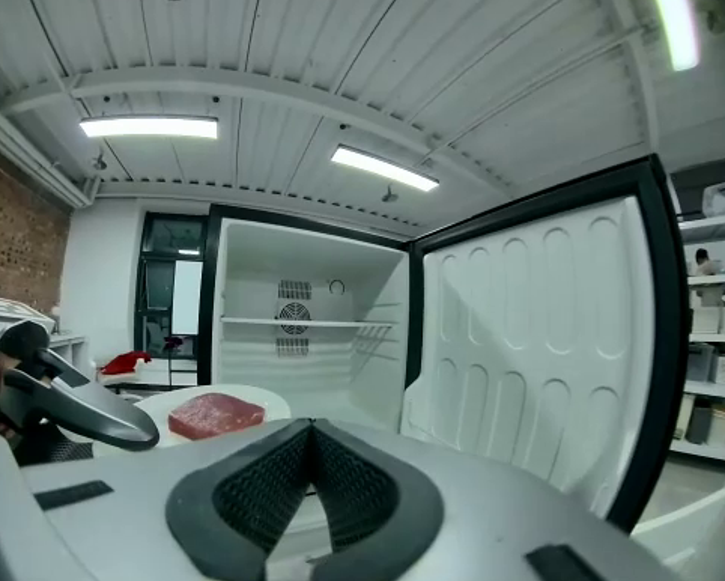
Question: How far into the scene is the point at (x=504, y=310), counting from the camera (meters)?
Answer: around 0.32 metres

Question: What distance separates the point at (x=388, y=392) from the camera (meters)?
Answer: around 0.50 metres

Question: Need the camera-distance difference: the point at (x=426, y=220) minus the point at (x=315, y=134). Use meters.
Answer: around 2.16 metres

Question: Is the point at (x=248, y=214) more distant from the camera than 0.8 metres? (Y/N)
Answer: N

Question: Tell me the distance from the viewpoint to the point at (x=342, y=133). Use meters.
Answer: around 2.10 metres

Question: From where this photo was taken, how far away is the point at (x=166, y=190) (meters)?
Answer: around 2.37 metres

